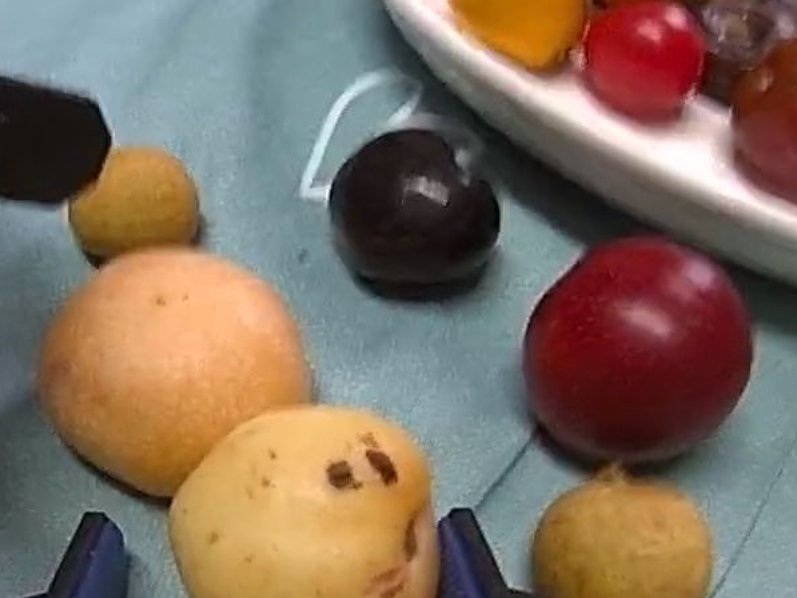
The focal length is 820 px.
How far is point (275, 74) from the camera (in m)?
0.215
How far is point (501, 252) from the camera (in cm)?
17.3
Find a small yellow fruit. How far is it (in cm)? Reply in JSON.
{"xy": [621, 546], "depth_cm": 11.0}
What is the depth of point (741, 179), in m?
0.183
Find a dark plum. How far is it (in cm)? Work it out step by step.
Position in the image: (413, 215)
Endpoints: (331, 224), (495, 195)
Size in pixels = sqrt((495 - 331)**2 + (224 - 195)**2) = 167 px
Real size ~ 3.3 cm
Distance = focal length * real size / size in pixels = 820 * 3.3 / 167 = 16.2 cm
